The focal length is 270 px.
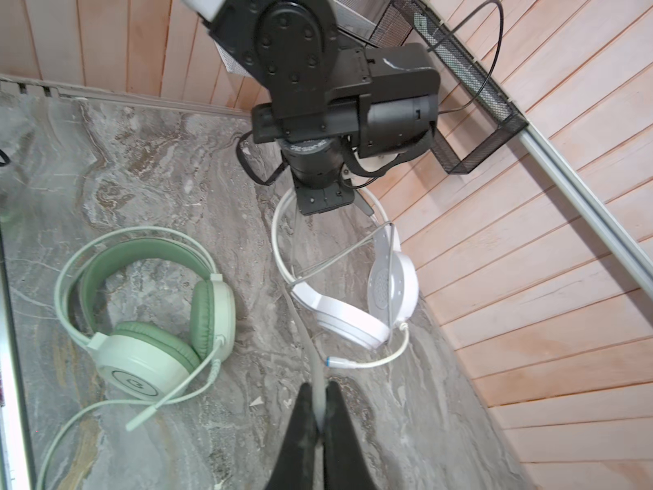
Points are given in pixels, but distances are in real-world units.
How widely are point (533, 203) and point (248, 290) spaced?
58.4cm

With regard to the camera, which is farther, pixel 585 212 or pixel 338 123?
pixel 585 212

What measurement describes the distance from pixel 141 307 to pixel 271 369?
0.670 feet

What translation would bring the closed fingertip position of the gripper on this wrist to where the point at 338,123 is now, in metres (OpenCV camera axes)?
(0.013, -0.135, 0.112)

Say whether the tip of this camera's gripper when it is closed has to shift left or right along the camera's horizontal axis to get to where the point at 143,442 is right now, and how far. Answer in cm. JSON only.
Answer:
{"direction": "left", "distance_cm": 20.5}

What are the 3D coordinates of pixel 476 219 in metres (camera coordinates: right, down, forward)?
(0.345, -0.056, 0.646)

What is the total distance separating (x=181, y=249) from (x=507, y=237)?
0.64 meters

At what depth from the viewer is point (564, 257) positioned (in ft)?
1.81

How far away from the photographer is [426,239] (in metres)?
0.73

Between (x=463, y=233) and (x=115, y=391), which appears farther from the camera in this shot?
(x=463, y=233)

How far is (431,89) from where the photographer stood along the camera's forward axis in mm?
200

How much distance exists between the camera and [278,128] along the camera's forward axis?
0.688 feet

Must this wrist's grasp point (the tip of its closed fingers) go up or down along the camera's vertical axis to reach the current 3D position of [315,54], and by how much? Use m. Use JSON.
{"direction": "up", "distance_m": 0.153}

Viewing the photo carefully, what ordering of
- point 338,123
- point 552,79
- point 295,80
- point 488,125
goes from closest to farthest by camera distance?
point 295,80 → point 338,123 → point 552,79 → point 488,125

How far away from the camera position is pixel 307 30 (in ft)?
0.49

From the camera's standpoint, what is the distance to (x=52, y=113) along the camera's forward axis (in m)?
0.43

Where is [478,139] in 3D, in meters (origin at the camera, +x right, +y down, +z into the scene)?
(0.336, -0.221, 0.616)

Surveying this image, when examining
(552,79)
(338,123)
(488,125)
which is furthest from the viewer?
(488,125)

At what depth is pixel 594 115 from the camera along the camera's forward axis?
49.2cm

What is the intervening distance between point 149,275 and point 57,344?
0.12 m

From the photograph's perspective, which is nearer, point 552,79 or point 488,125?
point 552,79

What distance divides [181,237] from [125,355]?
0.724 feet

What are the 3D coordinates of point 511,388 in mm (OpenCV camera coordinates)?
(423, 307, 650)

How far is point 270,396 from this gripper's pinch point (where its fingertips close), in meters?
0.36

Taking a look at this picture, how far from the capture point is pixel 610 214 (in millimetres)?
467

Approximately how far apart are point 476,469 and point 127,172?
32.46 inches

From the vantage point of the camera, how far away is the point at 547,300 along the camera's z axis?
1.908 ft
